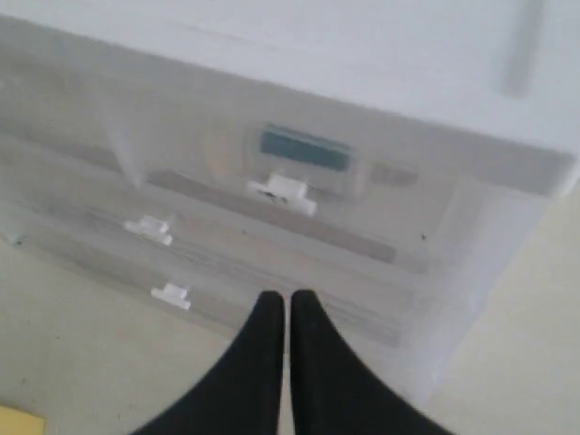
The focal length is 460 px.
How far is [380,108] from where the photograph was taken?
0.438 feet

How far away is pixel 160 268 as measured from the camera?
0.314 meters

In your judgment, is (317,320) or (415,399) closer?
(317,320)

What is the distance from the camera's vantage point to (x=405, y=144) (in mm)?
137

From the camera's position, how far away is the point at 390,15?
0.563 ft

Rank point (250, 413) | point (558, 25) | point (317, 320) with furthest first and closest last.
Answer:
1. point (558, 25)
2. point (317, 320)
3. point (250, 413)

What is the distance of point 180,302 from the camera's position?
0.345m

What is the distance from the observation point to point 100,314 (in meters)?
0.354

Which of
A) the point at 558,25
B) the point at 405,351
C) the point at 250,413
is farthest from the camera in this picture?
the point at 405,351

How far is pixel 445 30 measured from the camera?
0.533ft

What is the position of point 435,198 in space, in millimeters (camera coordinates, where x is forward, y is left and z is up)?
(170, -54, 7)

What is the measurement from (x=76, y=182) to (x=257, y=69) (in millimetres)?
181

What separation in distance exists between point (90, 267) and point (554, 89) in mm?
345

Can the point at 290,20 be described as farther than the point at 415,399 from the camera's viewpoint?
No

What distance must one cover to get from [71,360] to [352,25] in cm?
29.6

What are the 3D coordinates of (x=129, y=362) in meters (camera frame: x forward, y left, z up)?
(0.329, 0.112, -0.101)

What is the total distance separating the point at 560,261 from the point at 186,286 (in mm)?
284

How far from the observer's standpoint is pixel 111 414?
1.008ft

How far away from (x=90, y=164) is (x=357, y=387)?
0.226 meters

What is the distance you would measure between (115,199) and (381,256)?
16.2 centimetres

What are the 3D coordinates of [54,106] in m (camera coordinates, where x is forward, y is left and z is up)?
(0.229, 0.117, 0.055)

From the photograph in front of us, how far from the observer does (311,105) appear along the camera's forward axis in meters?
0.142

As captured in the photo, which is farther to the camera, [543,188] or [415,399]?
[415,399]
